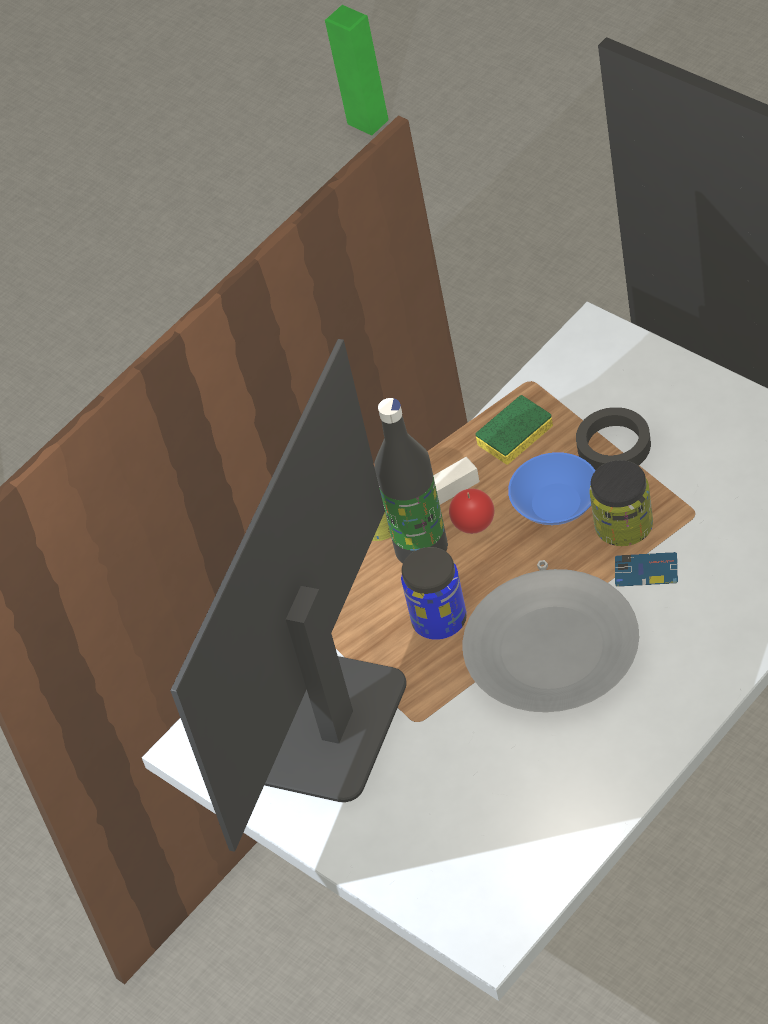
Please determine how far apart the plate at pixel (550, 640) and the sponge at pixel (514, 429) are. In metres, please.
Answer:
Approximately 0.37 meters.
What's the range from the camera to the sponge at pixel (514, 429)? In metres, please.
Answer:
Looks like 3.86 meters.
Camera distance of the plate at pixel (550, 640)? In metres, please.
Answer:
I'd estimate 3.64 meters.
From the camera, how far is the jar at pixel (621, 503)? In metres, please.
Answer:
Around 3.66 meters.
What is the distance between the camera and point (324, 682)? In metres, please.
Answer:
Somewhere near 3.48 meters.
